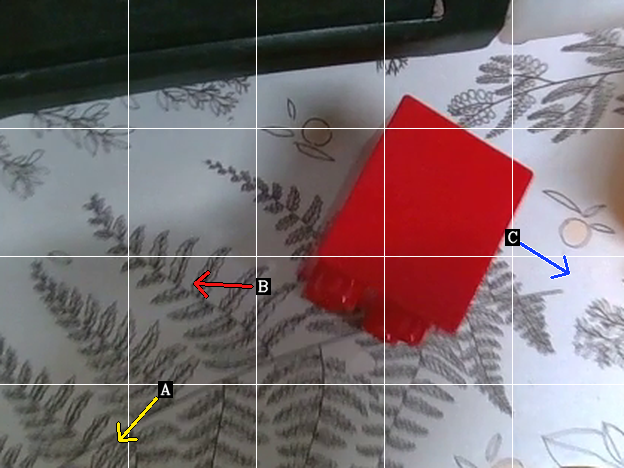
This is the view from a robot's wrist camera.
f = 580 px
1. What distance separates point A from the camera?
That's 0.13 meters.
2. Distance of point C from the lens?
0.15 meters or so.
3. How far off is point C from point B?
I get 0.10 meters.
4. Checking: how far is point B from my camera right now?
It's about 0.14 meters away.
